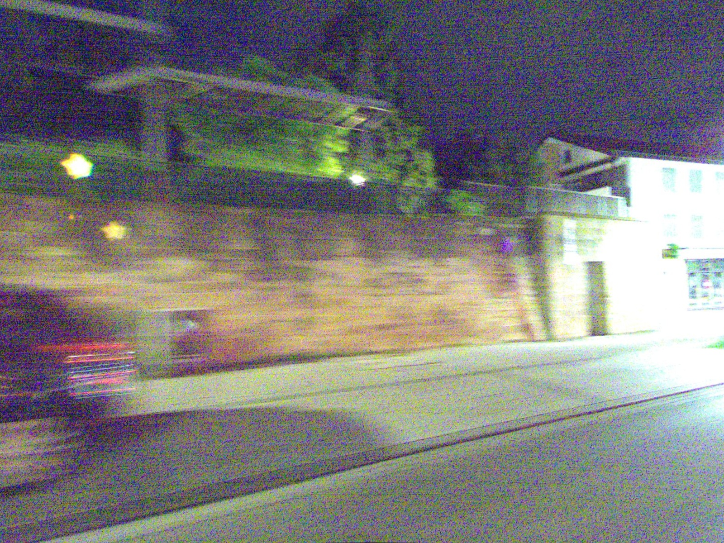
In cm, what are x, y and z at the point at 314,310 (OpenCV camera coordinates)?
(-91, 72, 864)

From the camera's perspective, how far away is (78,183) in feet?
26.4

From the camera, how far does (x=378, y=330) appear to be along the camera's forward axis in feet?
30.5

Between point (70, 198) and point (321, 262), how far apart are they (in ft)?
15.2

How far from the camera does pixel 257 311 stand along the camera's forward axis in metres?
8.13

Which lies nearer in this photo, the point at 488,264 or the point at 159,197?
the point at 159,197

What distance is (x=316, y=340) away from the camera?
28.3 ft

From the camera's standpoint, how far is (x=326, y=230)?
8980 millimetres

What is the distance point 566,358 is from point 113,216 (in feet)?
27.8

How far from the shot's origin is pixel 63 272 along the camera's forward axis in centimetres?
674

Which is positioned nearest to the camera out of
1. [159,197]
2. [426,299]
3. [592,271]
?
[159,197]

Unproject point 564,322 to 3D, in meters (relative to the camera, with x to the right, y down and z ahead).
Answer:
(5.64, 1.38, 12.27)

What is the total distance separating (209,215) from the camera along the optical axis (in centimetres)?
792

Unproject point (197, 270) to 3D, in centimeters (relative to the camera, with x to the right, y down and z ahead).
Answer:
(-279, -2, 765)

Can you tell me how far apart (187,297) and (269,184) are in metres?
3.70

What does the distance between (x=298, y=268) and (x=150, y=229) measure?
8.54 feet

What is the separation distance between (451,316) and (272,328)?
4.36 m

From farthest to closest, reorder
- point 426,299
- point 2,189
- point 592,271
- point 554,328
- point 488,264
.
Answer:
point 592,271 > point 554,328 > point 488,264 > point 426,299 > point 2,189

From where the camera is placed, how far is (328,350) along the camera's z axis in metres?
8.73

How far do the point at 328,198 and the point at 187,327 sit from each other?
440 centimetres

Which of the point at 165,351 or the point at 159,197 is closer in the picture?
the point at 165,351

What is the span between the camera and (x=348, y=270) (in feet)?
29.8

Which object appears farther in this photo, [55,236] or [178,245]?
[178,245]
